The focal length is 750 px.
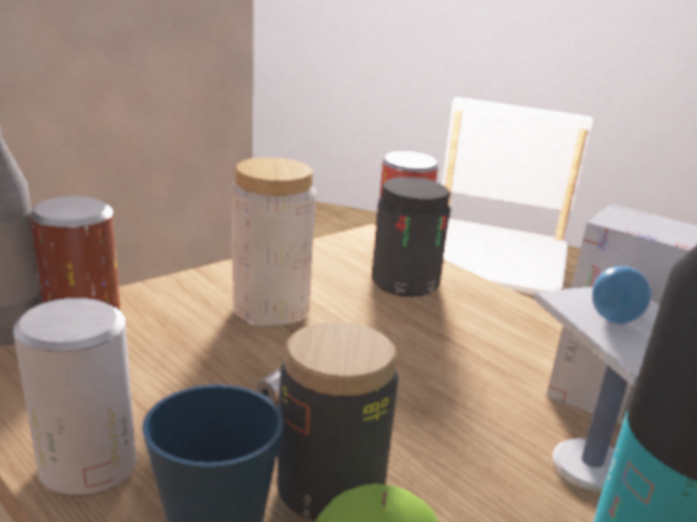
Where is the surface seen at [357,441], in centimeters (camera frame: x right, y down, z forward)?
(0.6, 11.4, 46.5)

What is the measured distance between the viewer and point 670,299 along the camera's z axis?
12.89 inches

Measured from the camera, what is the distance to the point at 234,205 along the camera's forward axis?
0.71 metres

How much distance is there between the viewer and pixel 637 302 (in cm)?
49.4

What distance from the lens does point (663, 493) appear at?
0.33 meters

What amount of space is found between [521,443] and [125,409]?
0.31m

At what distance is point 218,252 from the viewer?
1.25 metres

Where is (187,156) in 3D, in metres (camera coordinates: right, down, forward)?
(-0.240, -0.153, 1.153)

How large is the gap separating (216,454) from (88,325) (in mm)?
117

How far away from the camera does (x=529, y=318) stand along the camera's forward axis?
802 mm

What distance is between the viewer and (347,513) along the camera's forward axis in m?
0.41

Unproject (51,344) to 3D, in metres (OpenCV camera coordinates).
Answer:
(-0.179, 0.051, 0.458)

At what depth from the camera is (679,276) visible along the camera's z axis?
1.068 feet

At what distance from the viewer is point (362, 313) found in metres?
0.79
